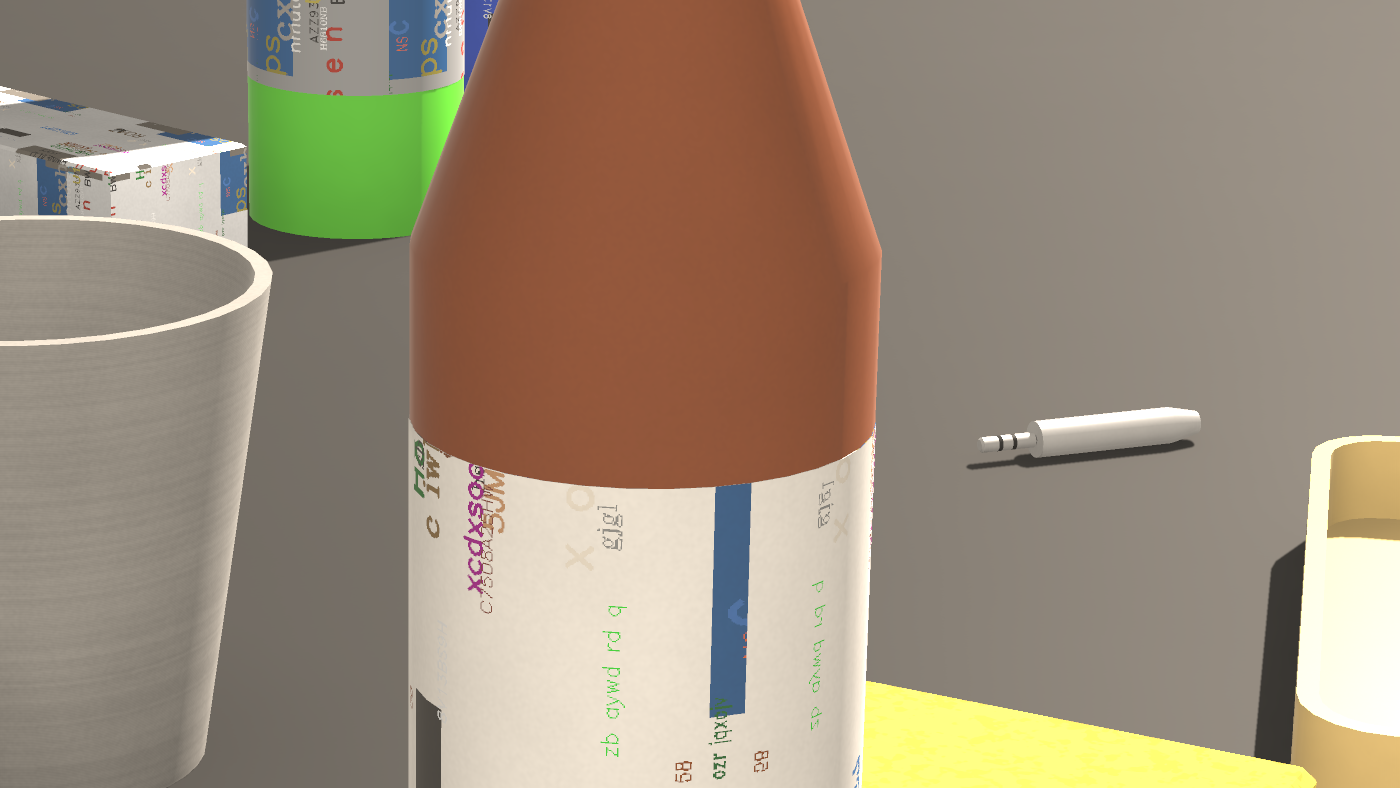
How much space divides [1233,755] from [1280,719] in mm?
109

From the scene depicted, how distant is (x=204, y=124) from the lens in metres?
1.138

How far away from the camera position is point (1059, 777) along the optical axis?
22.51 inches

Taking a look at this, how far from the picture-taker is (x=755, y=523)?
45.2 centimetres

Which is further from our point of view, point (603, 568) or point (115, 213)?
point (115, 213)

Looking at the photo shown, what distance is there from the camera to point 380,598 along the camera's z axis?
0.739 meters

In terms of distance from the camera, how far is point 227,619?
72.6 centimetres

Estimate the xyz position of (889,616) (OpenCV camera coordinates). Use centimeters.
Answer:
(3.8, 4.4, 73.6)

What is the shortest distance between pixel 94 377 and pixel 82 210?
34.1 centimetres

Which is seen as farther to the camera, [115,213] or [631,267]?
[115,213]

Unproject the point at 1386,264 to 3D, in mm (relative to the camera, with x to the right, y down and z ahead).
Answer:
(188, -35, 1009)

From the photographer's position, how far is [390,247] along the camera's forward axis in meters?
1.002

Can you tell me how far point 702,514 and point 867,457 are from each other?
1.15 inches

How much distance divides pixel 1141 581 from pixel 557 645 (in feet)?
1.062

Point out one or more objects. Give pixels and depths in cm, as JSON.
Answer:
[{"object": "plug", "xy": [1098, 432], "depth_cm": 83.8}]

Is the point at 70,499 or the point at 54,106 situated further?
the point at 54,106

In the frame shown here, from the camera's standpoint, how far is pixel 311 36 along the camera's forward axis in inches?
39.13

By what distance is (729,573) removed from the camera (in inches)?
17.82
